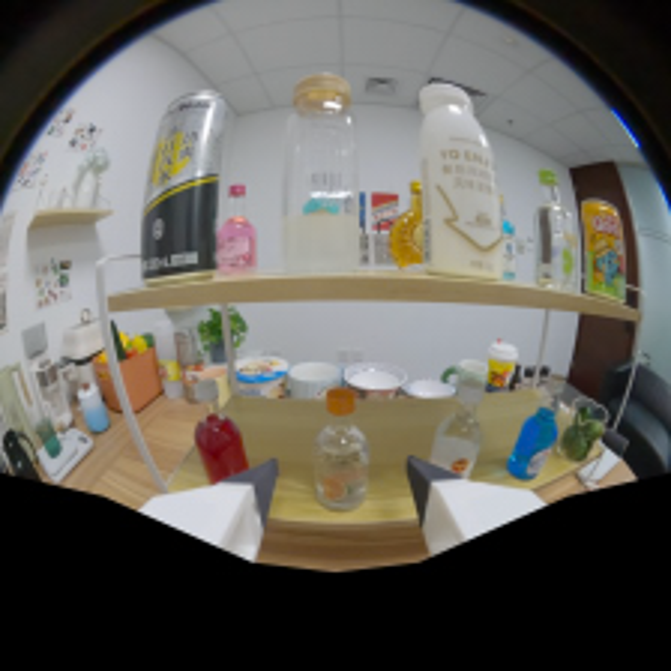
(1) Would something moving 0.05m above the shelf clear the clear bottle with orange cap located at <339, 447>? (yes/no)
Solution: no
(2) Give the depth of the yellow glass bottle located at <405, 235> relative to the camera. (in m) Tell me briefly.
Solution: Maybe 0.229m.
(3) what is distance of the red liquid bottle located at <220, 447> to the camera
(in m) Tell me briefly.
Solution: 0.164m.
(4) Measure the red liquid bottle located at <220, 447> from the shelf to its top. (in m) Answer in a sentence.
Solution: It's 0.095m tall.
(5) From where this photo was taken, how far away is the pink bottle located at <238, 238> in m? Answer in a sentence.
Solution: I'd estimate 0.230m.
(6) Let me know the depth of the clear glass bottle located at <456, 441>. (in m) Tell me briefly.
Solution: About 0.160m.
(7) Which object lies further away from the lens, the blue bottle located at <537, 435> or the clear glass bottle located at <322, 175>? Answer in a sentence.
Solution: The blue bottle lies farther out.
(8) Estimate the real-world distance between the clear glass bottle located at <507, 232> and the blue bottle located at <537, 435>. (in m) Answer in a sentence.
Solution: I get 0.199m.
